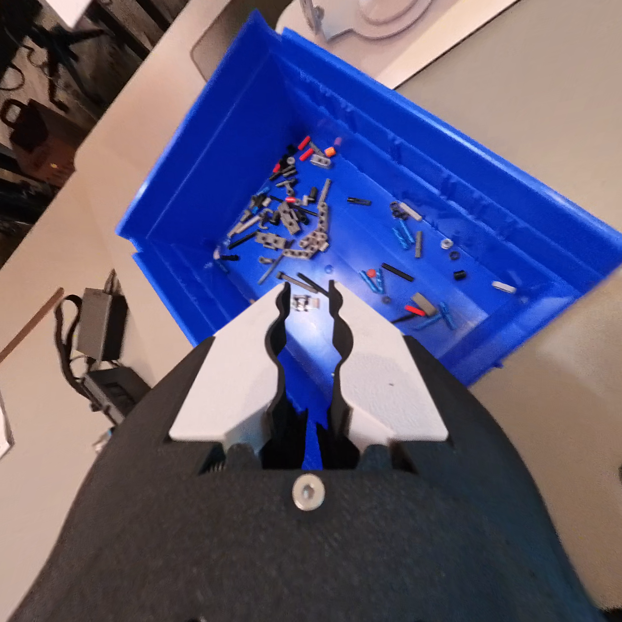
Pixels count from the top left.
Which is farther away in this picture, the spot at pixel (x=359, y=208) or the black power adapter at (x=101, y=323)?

That would be the black power adapter at (x=101, y=323).

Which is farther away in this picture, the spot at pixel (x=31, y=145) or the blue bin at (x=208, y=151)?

That would be the spot at pixel (x=31, y=145).

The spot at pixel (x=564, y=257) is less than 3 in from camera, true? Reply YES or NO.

NO

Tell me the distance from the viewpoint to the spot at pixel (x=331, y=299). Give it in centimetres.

I'd estimate 13.1 cm.

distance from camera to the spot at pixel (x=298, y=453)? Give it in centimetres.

Roughly 19.9 cm from the viewpoint.

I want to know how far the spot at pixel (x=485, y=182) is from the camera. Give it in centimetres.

Around 14.7 cm.

